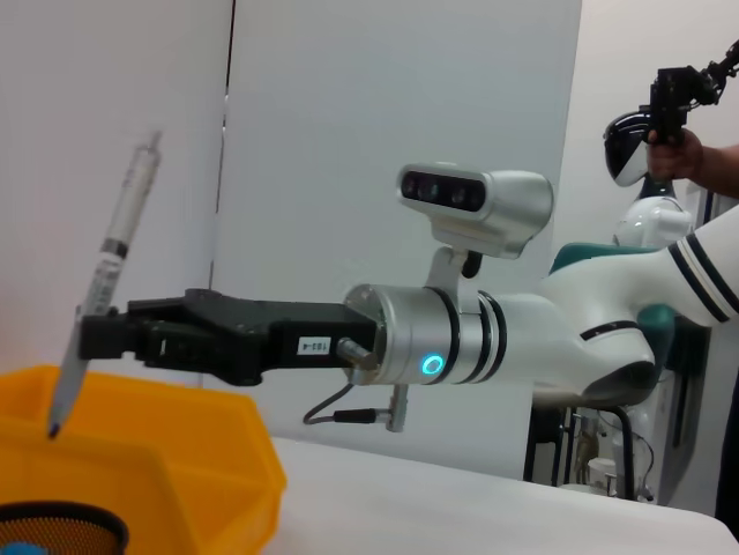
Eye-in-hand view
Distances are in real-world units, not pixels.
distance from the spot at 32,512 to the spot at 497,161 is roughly 60 cm
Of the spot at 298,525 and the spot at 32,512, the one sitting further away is the spot at 298,525.
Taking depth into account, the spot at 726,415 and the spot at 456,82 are 145 cm apart.
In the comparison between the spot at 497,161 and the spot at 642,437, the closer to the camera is the spot at 497,161.
